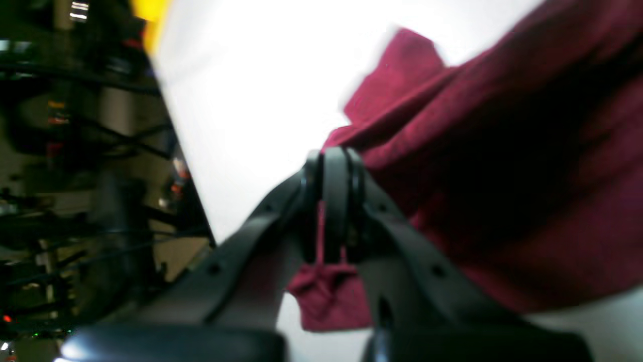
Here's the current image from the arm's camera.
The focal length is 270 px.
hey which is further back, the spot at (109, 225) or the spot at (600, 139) the spot at (109, 225)
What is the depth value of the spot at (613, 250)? about 149 mm
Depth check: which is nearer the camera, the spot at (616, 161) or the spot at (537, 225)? the spot at (616, 161)
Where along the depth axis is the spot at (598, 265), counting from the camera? about 154 mm
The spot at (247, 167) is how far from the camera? about 405 mm
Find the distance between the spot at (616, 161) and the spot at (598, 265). about 60 mm
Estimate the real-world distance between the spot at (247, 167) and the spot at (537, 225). about 346 mm
